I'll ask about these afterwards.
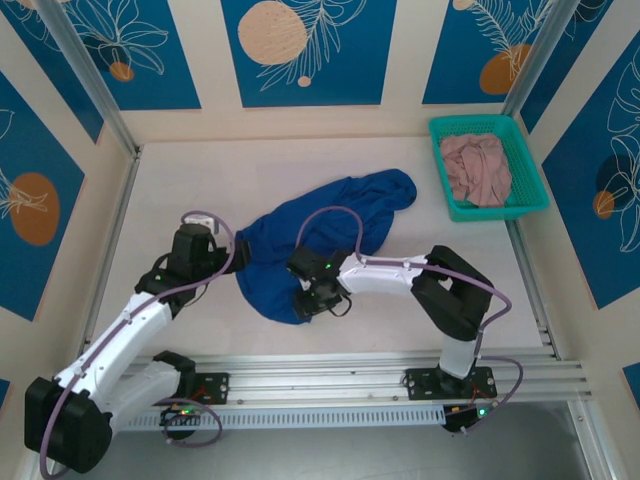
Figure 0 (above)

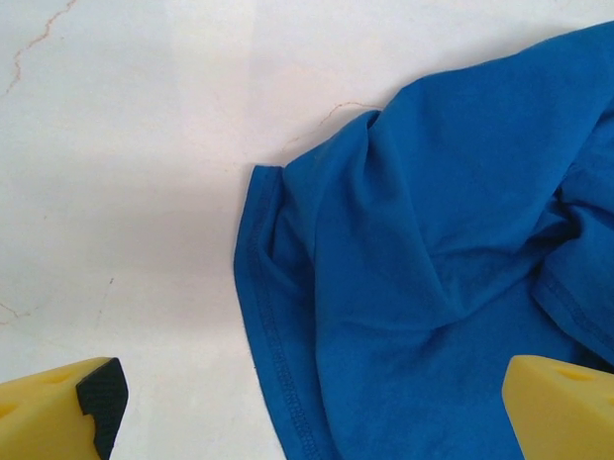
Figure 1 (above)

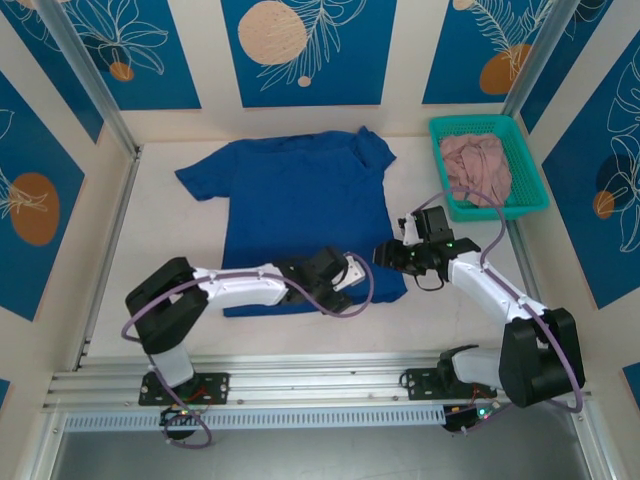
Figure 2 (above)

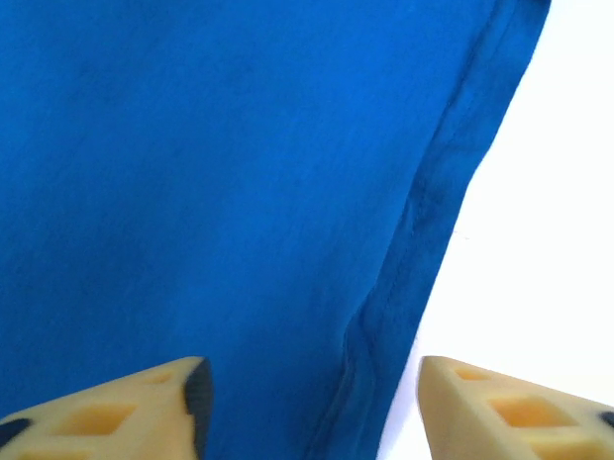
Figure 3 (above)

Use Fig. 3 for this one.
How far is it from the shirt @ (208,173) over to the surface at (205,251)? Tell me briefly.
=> Straight line: 26 mm.
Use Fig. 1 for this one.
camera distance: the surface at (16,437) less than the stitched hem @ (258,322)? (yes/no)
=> yes
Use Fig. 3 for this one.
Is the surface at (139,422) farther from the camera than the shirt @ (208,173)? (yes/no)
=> no
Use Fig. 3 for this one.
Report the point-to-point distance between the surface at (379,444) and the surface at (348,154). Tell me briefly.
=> roughly 92 mm
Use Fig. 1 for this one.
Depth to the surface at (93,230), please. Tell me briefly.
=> About 229 mm.
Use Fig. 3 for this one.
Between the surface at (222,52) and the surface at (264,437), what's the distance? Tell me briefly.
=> It comes to 129 mm.
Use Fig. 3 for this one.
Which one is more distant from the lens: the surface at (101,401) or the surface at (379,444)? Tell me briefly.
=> That's the surface at (379,444).
